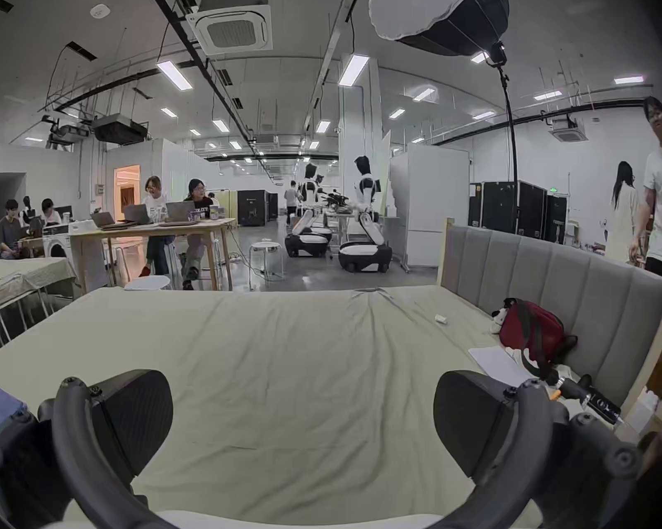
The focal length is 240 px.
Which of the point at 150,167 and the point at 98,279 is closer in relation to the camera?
the point at 98,279

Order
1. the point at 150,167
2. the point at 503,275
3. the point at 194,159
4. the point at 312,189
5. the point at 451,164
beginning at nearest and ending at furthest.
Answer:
1. the point at 503,275
2. the point at 451,164
3. the point at 312,189
4. the point at 150,167
5. the point at 194,159

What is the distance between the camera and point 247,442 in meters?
0.344

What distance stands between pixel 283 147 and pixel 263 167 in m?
1.186

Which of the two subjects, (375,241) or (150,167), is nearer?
(375,241)

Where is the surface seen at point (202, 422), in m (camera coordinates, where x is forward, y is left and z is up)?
(0.366, 0.252, -0.331)

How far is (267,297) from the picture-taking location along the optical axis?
3.432 feet

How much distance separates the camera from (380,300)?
1.064 metres

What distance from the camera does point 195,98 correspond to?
5.655m

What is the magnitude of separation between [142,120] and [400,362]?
9.631 m

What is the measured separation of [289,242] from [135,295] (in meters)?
2.924

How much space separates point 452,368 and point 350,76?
15.791ft

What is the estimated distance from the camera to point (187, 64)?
104.02 inches

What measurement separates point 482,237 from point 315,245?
3042 mm

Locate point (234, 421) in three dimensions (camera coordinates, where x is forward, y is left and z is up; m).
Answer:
(0.389, 0.190, -0.328)

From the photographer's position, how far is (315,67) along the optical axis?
5.137m

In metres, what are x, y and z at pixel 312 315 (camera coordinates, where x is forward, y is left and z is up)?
(0.895, 0.070, -0.198)

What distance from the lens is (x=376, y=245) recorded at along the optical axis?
10.342ft

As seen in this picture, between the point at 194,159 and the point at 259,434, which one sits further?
the point at 194,159

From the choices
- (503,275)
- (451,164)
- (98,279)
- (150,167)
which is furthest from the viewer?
(150,167)

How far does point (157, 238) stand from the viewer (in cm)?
220.0

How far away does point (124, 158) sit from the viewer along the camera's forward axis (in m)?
4.802

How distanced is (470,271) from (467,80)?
7.739m
